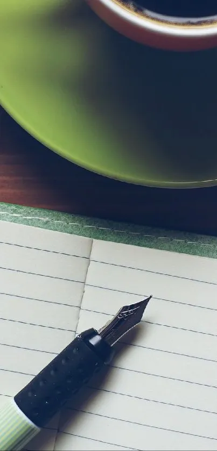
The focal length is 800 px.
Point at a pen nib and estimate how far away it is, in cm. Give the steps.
Position in the image: (123, 321)
Edges: (104, 339), (151, 296)
Span in pixels = sqrt((151 - 104)^2 + (339 - 296)^2) = 64 px
Physical span: about 1.8 cm
Distance = focal length * physical span / span in pixels = 800 * 1.8 / 64 = 22.5 cm
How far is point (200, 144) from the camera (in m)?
0.223
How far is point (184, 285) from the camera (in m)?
0.240
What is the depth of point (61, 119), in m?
0.222
